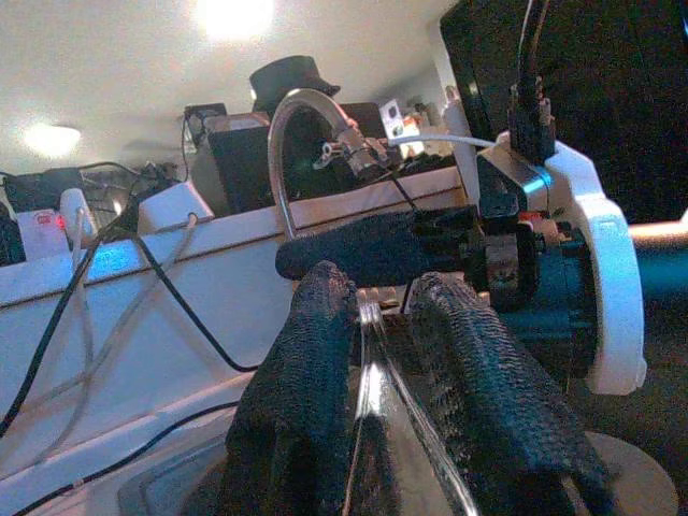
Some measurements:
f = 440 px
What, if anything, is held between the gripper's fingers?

The dark, textured fingers appear to be holding a long, shiny metal object.

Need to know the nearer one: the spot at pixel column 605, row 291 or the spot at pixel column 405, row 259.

The spot at pixel column 605, row 291, it seems.

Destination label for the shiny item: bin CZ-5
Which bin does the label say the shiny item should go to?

Bin CZ-5

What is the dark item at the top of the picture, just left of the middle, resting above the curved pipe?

A black hat with a brim

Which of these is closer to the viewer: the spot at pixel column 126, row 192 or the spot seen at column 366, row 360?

That would be the spot seen at column 366, row 360.

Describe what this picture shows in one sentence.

Dark, textured gripper fingers surround a shiny metal object, with another robotic hand part at the right, cables along a white surface at the left, and a curved metal pipe, a hat and assorted items behind.

